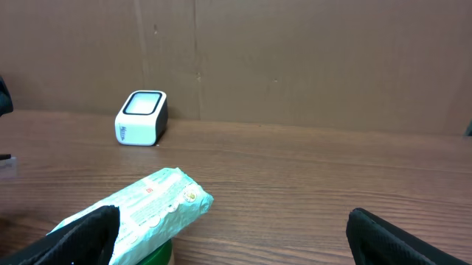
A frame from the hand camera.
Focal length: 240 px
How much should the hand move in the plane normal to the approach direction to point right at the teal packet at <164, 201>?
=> It's 0.060 m left and 0.069 m down in the gripper's frame.
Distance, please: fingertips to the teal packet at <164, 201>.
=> Estimated at 0.128 m.
